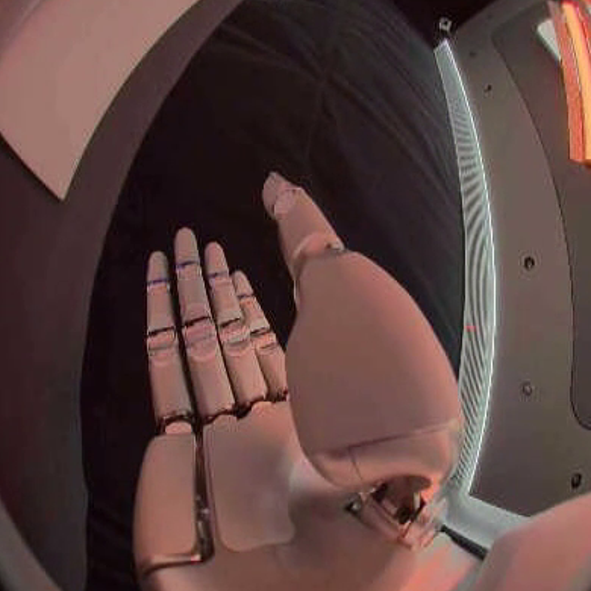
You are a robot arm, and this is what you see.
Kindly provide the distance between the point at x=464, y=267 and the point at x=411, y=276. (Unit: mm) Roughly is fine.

In the real scene, the point at x=464, y=267 and the point at x=411, y=276 are separated by 795 mm, point to point.

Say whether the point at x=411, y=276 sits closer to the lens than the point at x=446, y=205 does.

yes

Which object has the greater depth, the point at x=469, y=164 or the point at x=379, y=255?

Depth comparison of the point at x=469, y=164 and the point at x=379, y=255: the farther is the point at x=469, y=164.

